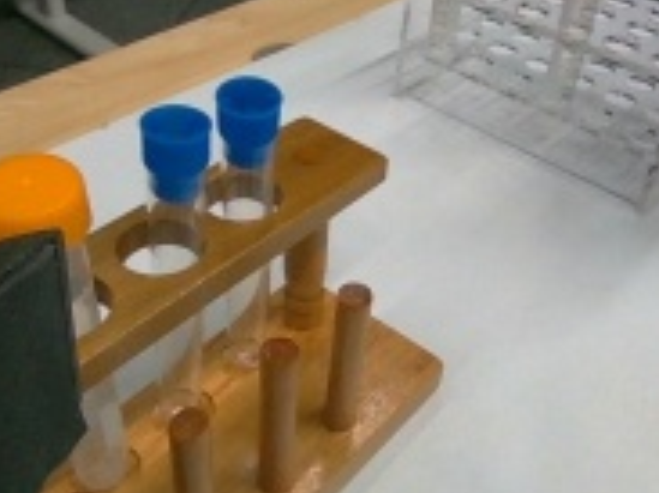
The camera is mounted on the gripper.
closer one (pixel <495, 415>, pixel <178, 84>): Pixel <495, 415>
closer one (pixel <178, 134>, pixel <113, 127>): Pixel <178, 134>
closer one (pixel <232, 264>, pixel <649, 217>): Pixel <232, 264>
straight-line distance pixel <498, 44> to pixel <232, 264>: 9.1 in
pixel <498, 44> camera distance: 14.9 in
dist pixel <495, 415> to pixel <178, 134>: 6.2 in
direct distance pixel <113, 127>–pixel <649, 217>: 10.6 in
